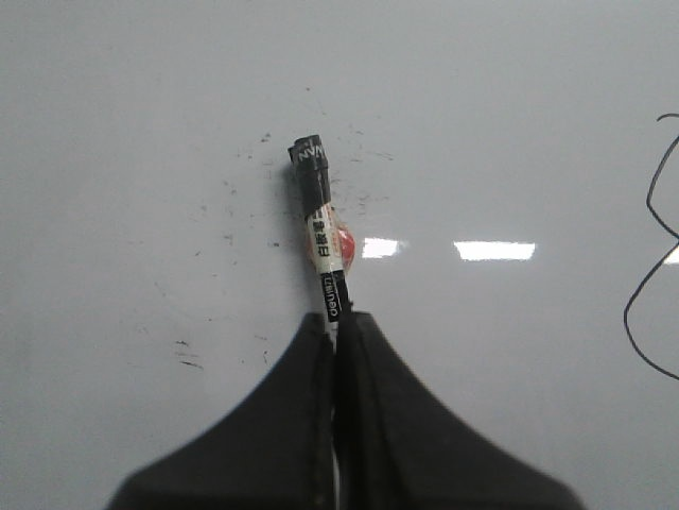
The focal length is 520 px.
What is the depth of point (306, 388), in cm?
8.6
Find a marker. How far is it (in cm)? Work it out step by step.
Position in the image: (308, 154)
Edges: (308, 232), (339, 225)
Size in the image = √((339 - 308)² + (232 - 225)²) = 32 px
Actual size ≈ 1.9 cm
Distance = focal length · actual size / size in the image = 520 · 1.9 / 32 = 30.9 cm
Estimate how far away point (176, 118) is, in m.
0.330
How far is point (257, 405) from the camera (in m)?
0.080
